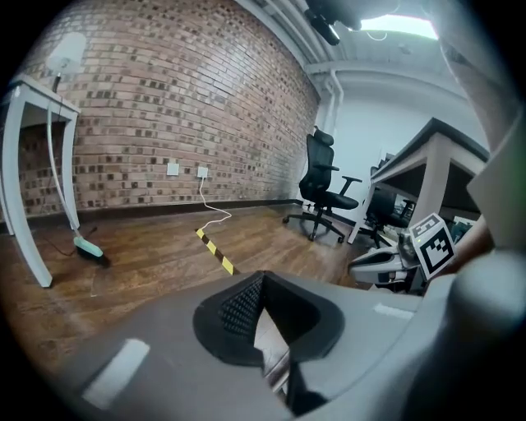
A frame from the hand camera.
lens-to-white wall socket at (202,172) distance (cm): 100.9
